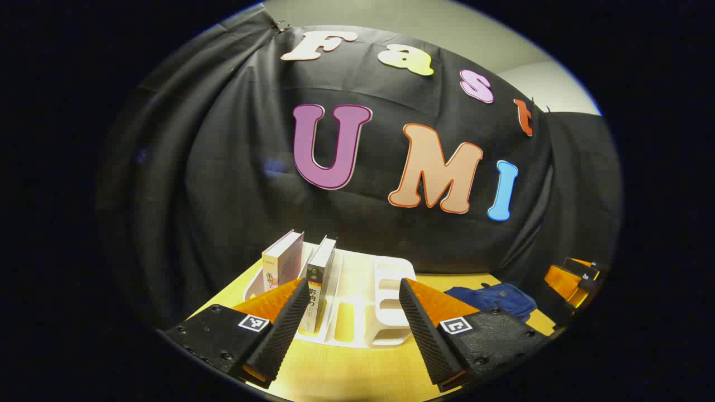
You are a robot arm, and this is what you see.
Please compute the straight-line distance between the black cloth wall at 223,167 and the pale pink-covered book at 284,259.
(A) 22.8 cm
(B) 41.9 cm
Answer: (B) 41.9 cm
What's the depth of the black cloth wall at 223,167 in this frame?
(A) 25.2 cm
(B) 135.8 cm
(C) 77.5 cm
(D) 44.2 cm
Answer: (D) 44.2 cm
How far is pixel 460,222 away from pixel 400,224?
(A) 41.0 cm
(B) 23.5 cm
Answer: (B) 23.5 cm
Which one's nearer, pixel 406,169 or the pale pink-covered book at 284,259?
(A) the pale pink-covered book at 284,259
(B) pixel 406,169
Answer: (A) the pale pink-covered book at 284,259
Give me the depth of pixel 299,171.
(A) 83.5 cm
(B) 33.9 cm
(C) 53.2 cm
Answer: (C) 53.2 cm
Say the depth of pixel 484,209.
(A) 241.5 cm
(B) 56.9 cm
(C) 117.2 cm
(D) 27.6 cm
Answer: (B) 56.9 cm
